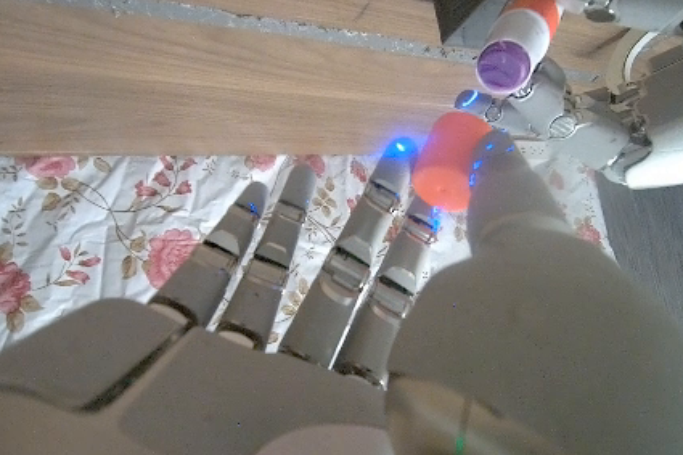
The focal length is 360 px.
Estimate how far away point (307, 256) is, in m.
0.592
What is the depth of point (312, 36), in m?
0.358
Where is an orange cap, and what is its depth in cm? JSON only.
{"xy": [441, 174], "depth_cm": 12.9}
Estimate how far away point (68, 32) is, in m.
0.292
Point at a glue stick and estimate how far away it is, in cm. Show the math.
Location: (523, 29)
Endpoints: (497, 20), (545, 50)
Apparent size = √((545 - 497)² + (50 - 20)²) = 57 px
Actual size ≈ 2.5 cm
Distance from the camera = focal length × actual size / apparent size = 360 × 2.5 / 57 = 15.8 cm
